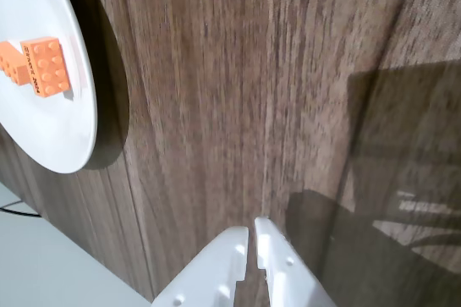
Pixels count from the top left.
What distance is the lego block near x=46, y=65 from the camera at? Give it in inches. roughly 7 inches
